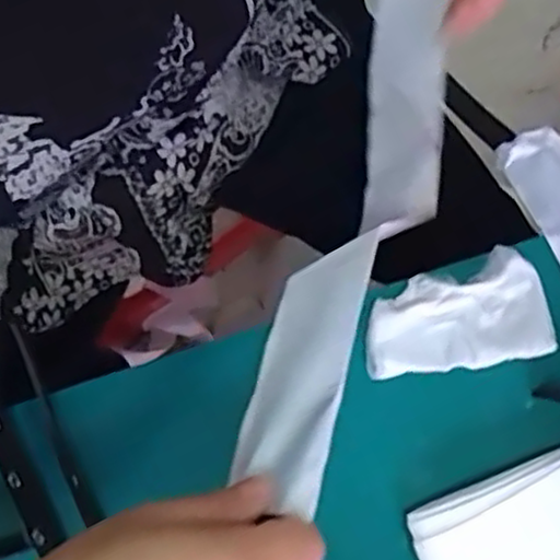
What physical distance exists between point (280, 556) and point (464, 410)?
19.6 centimetres

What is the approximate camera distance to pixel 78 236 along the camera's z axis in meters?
0.495

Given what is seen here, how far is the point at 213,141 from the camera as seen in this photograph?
510 mm

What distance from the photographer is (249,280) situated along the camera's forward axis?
1146 mm

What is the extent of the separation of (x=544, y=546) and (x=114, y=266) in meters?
0.359

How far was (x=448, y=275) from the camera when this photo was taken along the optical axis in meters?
0.427

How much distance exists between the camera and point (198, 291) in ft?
3.534

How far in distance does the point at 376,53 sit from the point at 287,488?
0.302 metres

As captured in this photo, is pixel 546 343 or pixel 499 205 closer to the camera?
pixel 546 343

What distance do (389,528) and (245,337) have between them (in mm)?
124

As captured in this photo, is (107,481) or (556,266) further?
(556,266)

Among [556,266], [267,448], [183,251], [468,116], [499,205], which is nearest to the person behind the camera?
[267,448]

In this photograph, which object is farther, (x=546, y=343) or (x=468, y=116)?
(x=468, y=116)

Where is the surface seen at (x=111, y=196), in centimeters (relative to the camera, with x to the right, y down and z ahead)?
(-10.7, -5.3, 47.8)

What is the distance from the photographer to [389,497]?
1.346 ft

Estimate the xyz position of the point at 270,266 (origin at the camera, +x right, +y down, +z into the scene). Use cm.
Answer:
(-1.4, -2.1, 114.3)

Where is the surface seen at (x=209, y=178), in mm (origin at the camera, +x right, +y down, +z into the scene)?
(-48, -70, 521)

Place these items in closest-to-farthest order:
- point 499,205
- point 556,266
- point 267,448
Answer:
point 267,448, point 556,266, point 499,205

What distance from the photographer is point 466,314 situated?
0.423 metres

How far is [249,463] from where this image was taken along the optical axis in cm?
31.0

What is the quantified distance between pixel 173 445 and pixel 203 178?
7.77 inches

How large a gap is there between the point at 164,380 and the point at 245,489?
0.393 ft

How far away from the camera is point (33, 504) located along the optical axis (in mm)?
396
